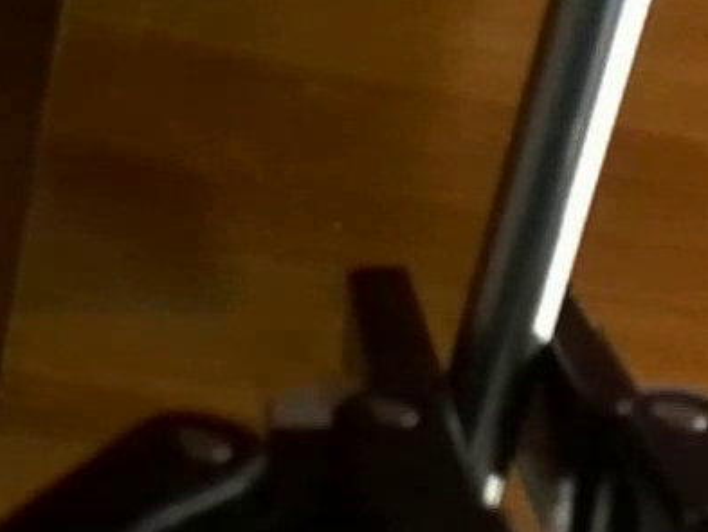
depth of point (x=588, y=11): 14.0 cm
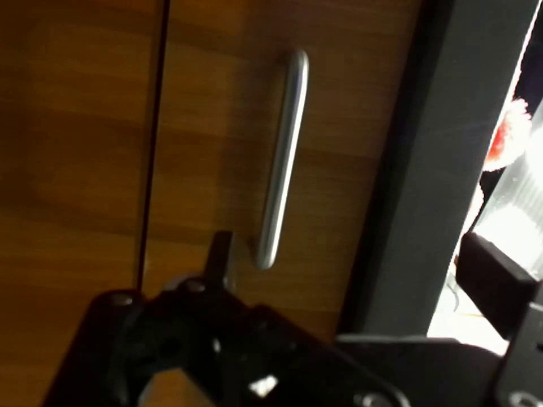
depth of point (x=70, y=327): 22.6 cm
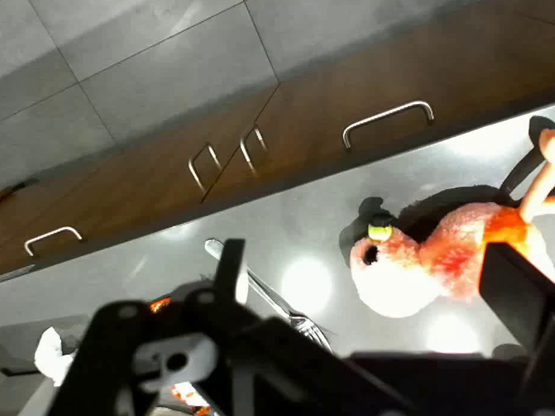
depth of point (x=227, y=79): 138.0 cm
